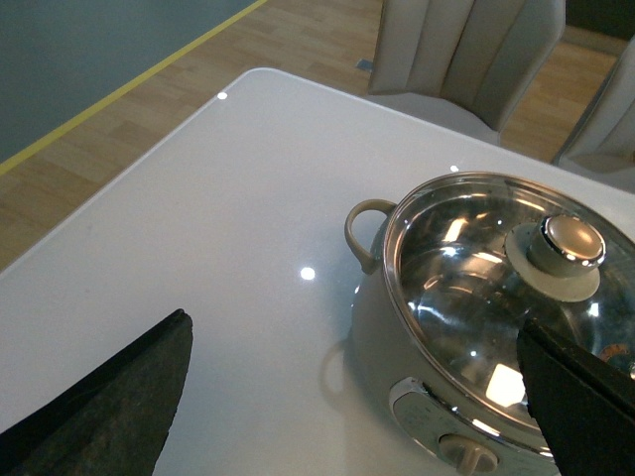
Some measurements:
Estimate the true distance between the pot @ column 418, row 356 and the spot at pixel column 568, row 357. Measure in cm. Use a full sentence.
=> Measured in 3D, the distance from the pot @ column 418, row 356 to the spot at pixel column 568, row 357 is 18.9 centimeters.
